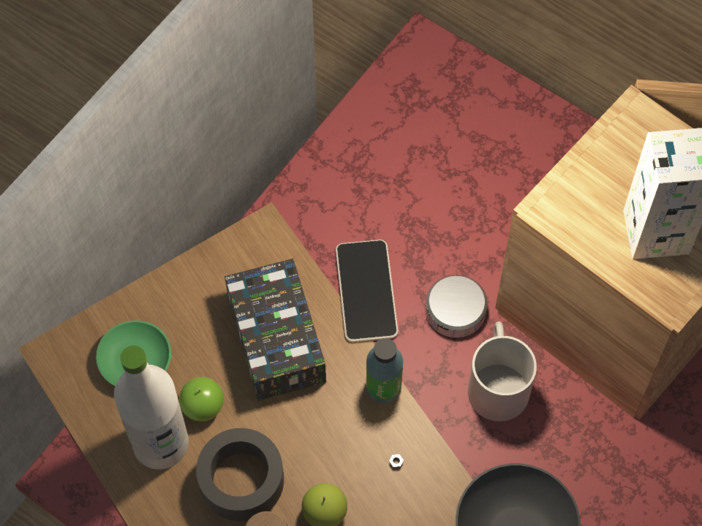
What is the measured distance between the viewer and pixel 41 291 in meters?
2.426

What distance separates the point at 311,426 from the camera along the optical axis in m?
2.200

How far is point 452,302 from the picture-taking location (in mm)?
2243

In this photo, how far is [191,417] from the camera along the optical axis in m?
2.173

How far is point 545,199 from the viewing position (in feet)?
6.616

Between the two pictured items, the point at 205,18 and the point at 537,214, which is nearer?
the point at 537,214

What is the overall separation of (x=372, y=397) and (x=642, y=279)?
1.437ft

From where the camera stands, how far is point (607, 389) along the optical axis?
2198 mm

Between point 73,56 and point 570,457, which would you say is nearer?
point 570,457

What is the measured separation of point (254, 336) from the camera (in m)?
2.183

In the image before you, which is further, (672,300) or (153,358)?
(153,358)

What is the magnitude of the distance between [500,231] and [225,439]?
510 millimetres

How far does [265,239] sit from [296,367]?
0.793 ft

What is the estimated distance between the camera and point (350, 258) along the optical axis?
2301mm

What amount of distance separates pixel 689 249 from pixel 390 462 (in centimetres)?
50.1

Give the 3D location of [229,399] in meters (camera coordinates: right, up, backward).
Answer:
(-0.167, -0.187, -2.217)

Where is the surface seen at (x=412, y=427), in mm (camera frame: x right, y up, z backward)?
(83, -224, -2198)
